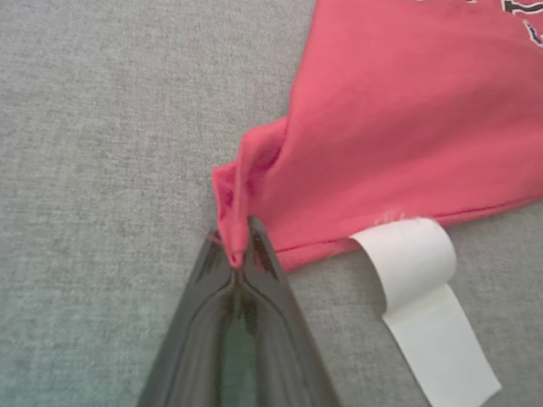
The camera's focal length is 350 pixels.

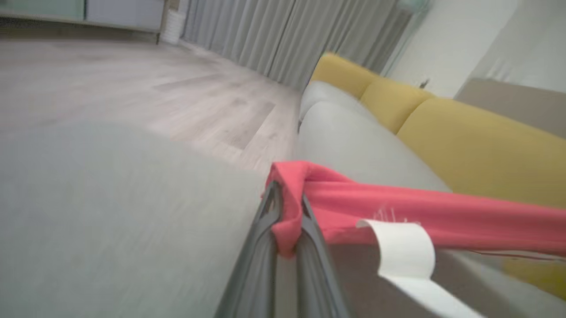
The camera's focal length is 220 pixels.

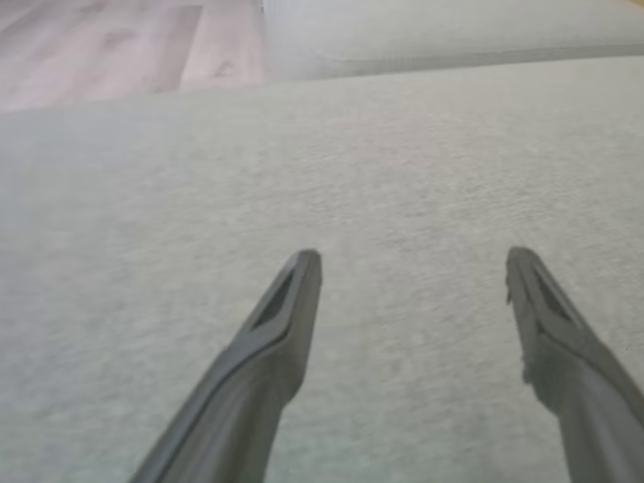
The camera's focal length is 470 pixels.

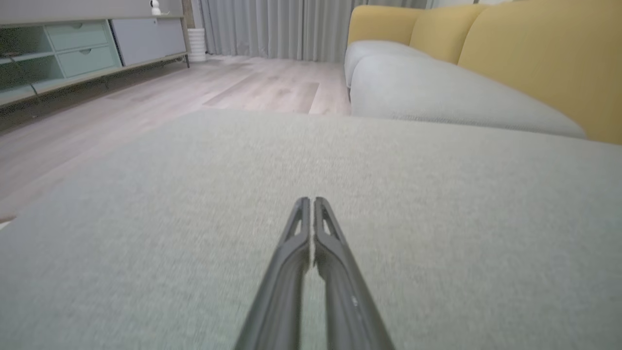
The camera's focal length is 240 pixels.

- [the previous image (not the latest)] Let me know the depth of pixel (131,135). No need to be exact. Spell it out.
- Twenty-eight centimetres
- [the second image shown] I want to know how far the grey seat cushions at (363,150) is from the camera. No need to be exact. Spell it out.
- Seventy-one centimetres
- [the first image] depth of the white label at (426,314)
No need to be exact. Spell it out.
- Eleven centimetres
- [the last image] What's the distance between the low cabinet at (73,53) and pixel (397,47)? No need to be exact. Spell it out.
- Two hundred eighteen centimetres
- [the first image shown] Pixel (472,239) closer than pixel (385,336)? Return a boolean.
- False
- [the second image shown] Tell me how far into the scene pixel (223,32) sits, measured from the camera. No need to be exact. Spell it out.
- Three hundred ten centimetres
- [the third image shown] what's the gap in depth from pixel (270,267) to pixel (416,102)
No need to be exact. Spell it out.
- Eleven centimetres
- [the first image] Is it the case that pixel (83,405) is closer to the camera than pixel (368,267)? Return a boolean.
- True
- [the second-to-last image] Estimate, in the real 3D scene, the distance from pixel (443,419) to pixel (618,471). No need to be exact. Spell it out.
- Eight centimetres
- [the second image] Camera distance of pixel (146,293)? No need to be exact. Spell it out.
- Fourteen centimetres
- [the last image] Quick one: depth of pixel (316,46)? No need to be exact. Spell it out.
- Three hundred twenty-three centimetres
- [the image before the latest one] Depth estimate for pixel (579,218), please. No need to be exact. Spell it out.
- Eighteen centimetres
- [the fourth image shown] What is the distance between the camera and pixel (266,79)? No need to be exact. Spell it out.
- Two hundred twenty-six centimetres
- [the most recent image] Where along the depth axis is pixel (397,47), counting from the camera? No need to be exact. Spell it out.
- One hundred seventy-nine centimetres
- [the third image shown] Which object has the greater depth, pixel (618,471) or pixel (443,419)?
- Pixel (443,419)
